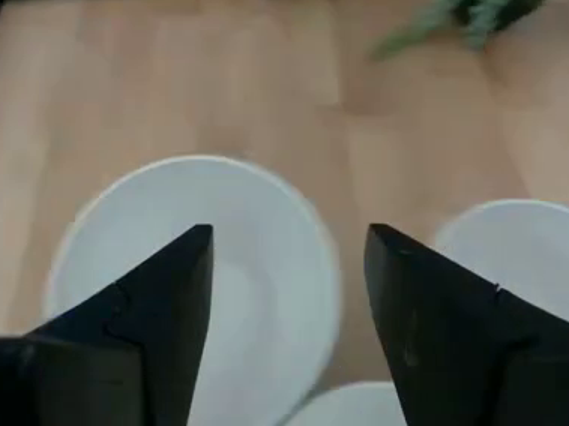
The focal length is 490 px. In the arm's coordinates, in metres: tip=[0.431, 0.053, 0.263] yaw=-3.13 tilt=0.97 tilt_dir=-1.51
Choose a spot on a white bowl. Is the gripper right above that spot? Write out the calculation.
White bowl: pixel (535, 245)
Going straight down, the gripper lands at: (295, 391)
Gap right in the image ≈ 0.169 m
Gap up in the image ≈ 0.096 m
Image right, in the arm's axes = (cos(yaw), sin(yaw)) = (cos(-3.13), sin(-3.13)) = (-1.000, -0.012)
Image up, in the arm's axes = (-sin(yaw), cos(yaw)) = (0.012, -1.000)
Move = gap right · image right + gap up · image up = 0.169 · (-1.000, -0.012) + 0.096 · (0.012, -1.000) = (-0.168, -0.098) m
Goal = tip + move = (0.431, 0.053) + (-0.168, -0.098) = (0.263, -0.045) m
Distance to move = √((-0.168)² + (-0.098)²) = 0.194 m
Lined up (within 0.02 m)? 0.194 ≥ 0.02, so no
